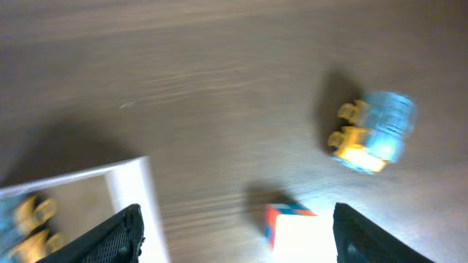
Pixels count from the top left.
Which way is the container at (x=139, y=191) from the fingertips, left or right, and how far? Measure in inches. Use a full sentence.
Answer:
The arm's lateral step to align the jaws with the container at (x=139, y=191) is 4.8 in left.
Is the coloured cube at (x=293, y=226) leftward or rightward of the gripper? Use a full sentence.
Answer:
In this image, the coloured cube at (x=293, y=226) sits on the gripper's right.
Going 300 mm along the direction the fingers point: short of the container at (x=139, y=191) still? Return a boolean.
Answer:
False
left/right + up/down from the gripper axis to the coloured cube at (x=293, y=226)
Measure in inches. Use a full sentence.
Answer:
To center the coloured cube at (x=293, y=226) on the tool axis, the gripper moves 2.9 in right and 6.0 in down.
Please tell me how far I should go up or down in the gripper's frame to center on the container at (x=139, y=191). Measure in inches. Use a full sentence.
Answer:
The up/down offset of the container at (x=139, y=191) from the tool axis, in the gripper frame, is 5.1 in down.
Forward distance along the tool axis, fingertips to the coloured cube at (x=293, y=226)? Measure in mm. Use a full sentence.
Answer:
Projected onto the approach axis, the distance from the fingertips to the coloured cube at (x=293, y=226) comes to 140 mm.
